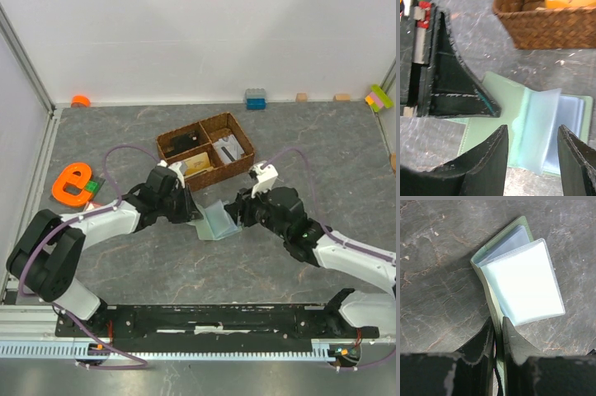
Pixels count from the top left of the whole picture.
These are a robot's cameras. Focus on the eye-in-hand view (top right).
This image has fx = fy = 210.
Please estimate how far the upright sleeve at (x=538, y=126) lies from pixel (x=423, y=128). 0.207 meters.
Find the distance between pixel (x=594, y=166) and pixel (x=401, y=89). 0.163 meters.
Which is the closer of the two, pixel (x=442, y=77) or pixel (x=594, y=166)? Pixel (x=594, y=166).
